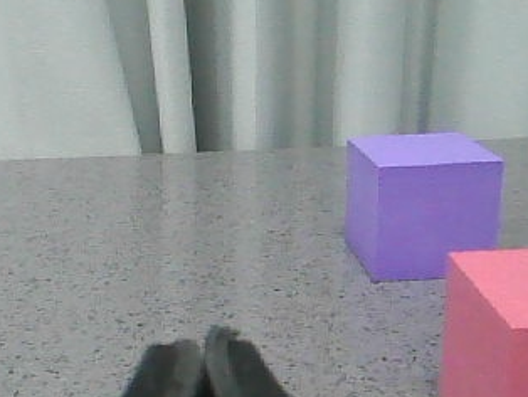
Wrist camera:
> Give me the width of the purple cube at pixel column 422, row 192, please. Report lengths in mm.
approximately 79 mm
